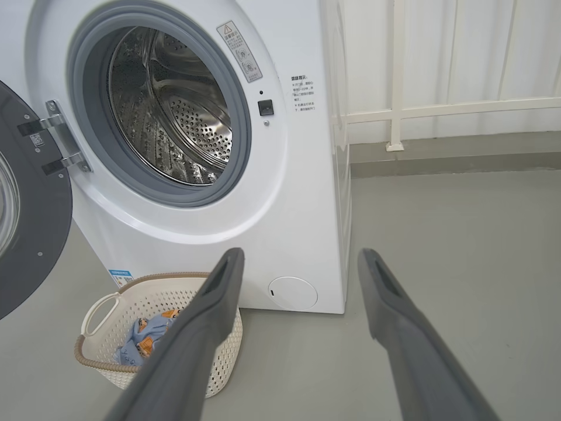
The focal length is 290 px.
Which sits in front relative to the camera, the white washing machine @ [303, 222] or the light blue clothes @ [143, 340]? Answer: the white washing machine
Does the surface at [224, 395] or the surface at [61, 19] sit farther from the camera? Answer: the surface at [224, 395]
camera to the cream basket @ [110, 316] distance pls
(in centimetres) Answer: about 59.3 centimeters
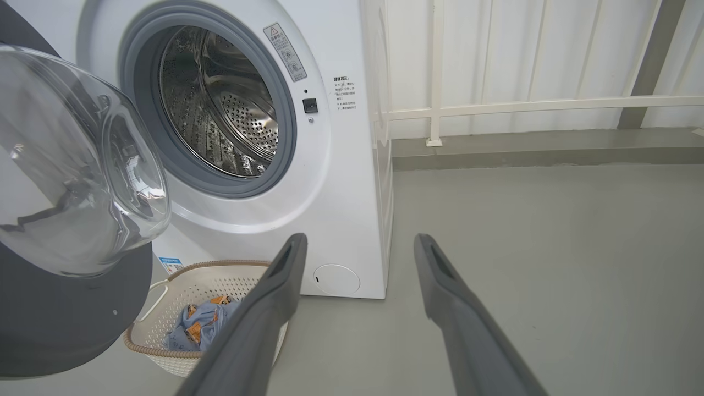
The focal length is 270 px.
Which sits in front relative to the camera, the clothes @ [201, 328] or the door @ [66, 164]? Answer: the door
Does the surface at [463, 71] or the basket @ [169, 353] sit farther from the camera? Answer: the surface at [463, 71]
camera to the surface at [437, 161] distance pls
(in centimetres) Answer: about 117.0 centimeters
